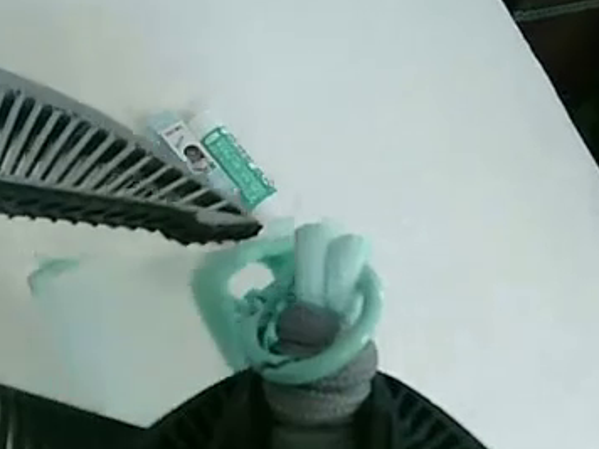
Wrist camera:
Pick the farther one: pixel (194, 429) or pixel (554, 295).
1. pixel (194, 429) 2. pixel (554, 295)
2

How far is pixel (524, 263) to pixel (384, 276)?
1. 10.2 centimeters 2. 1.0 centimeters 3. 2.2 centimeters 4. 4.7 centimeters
1

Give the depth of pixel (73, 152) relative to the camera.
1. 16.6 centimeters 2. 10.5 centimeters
1

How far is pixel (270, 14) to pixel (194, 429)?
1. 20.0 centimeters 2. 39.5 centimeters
2

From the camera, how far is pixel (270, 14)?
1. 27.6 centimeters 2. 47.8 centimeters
2

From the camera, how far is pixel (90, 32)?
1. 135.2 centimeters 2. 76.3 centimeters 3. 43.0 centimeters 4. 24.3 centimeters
3

